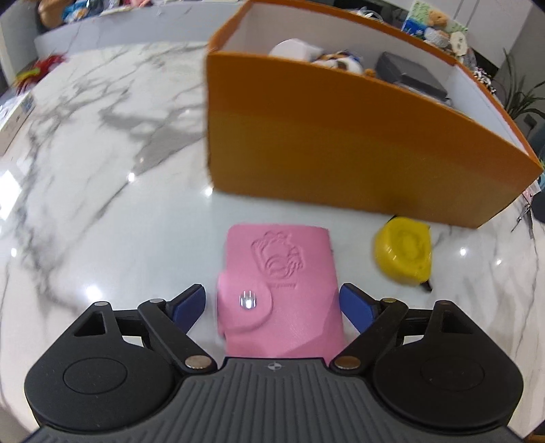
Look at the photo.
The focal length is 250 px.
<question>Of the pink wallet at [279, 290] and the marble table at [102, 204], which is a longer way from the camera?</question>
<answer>That's the marble table.</answer>
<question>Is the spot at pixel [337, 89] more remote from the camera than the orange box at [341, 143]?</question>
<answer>no</answer>
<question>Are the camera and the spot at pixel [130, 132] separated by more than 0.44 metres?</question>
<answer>no</answer>
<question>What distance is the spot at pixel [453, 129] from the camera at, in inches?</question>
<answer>I'd say 4.8 inches.</answer>
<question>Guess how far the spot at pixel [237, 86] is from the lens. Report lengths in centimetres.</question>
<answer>Approximately 11.5 centimetres.</answer>
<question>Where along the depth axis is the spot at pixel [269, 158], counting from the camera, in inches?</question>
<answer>I'd estimate 6.3 inches.</answer>
